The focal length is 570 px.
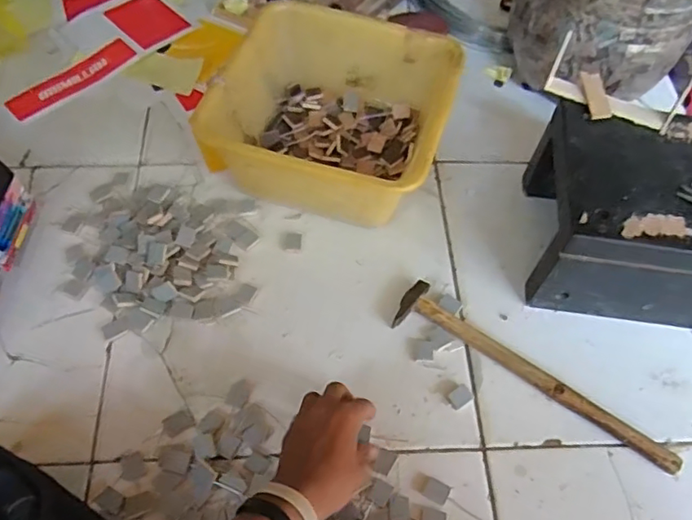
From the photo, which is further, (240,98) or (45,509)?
(240,98)

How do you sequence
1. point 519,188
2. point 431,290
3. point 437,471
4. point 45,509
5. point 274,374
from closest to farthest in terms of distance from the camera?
point 45,509
point 437,471
point 274,374
point 431,290
point 519,188

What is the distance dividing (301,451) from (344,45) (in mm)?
537

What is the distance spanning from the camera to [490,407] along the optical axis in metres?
0.59

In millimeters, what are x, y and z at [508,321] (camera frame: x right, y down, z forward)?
(188, 74, 655)

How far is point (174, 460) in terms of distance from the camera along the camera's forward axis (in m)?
0.54

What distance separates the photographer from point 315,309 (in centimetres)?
64.9

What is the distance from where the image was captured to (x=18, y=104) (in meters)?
0.81

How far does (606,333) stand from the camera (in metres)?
0.66

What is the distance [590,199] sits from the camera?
59.5 cm

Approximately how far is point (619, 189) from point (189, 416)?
19.86 inches

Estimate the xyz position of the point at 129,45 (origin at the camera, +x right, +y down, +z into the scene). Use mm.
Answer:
(-321, -310, 870)

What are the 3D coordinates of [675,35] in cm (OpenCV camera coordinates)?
(41.2, -27.6, 75.4)

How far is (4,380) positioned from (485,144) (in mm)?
670

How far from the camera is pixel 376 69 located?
78.1 centimetres

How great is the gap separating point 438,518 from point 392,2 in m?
0.74

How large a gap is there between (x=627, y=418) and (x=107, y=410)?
0.55m

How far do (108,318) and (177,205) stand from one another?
0.553 ft

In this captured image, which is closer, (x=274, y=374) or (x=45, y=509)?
(x=45, y=509)

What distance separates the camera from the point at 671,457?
0.56m

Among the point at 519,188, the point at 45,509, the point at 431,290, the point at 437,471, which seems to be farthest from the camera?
the point at 519,188

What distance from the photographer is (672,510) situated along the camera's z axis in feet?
1.78
